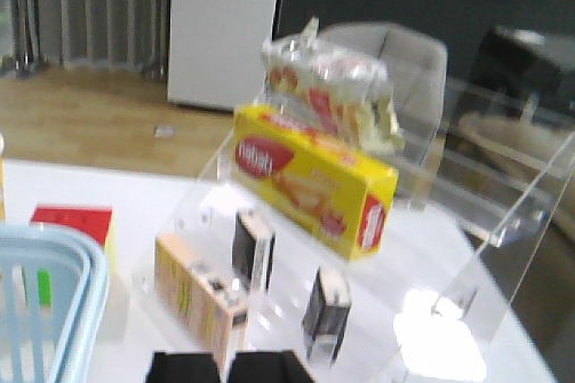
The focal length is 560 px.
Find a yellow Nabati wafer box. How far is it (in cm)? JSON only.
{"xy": [337, 191], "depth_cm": 49.1}
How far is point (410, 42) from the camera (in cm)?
147.2
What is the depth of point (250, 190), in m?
0.607
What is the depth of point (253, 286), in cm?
56.6
